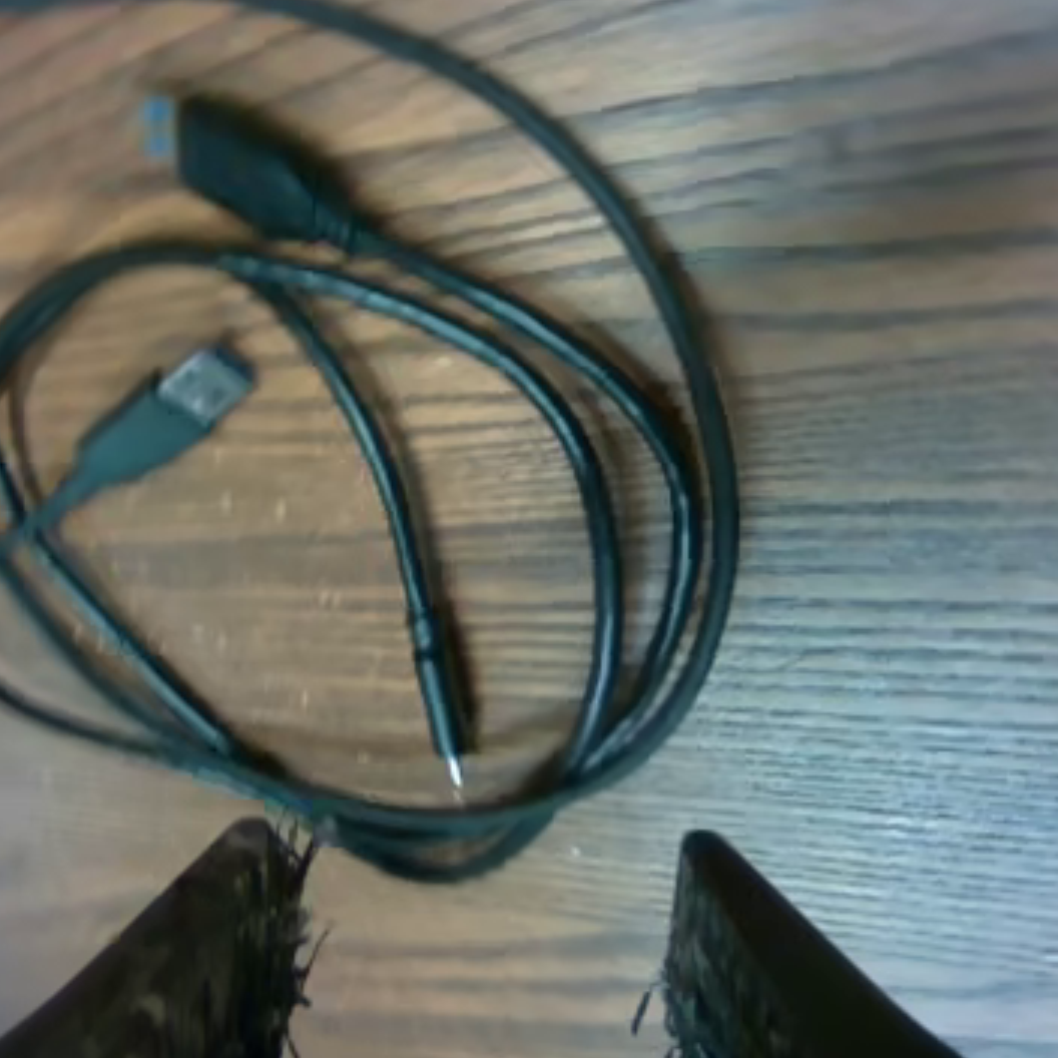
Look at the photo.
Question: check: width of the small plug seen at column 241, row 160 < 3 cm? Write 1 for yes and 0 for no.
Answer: 1

